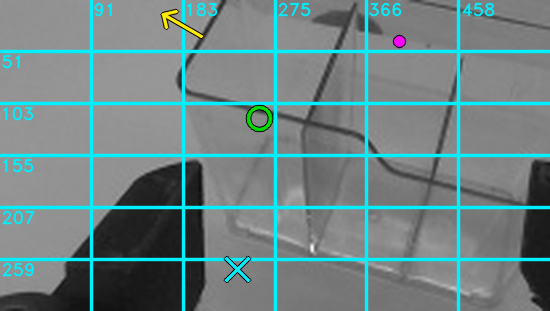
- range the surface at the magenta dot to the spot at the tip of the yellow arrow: 18.1 centimeters.
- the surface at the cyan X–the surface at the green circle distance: 9.5 centimeters.
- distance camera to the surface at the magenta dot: 21.5 centimeters.
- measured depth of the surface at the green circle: 18.6 centimeters.
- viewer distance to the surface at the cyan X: 25.6 centimeters.
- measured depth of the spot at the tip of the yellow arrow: 35.0 centimeters.
